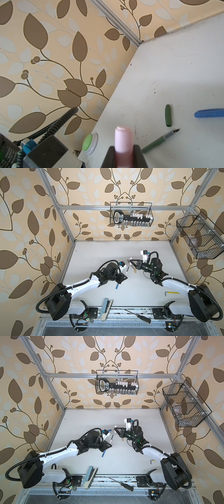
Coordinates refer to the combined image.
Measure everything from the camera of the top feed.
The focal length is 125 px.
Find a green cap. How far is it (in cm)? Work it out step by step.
Pixel: (168, 115)
Edges: (167, 104), (169, 126)
Size in pixels = sqrt((169 - 167)^2 + (126 - 104)^2) = 22 px
Real size ≈ 5.8 cm
Distance from the camera = focal length * real size / size in pixels = 125 * 5.8 / 22 = 33.0 cm
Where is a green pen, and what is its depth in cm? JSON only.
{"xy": [159, 140], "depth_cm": 31.8}
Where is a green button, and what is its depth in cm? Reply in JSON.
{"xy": [89, 142], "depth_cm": 56.5}
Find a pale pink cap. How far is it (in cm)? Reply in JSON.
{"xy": [123, 139], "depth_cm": 8.9}
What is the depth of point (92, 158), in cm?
53.6
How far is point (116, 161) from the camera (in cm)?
8.8
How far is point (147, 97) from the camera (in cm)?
46.2
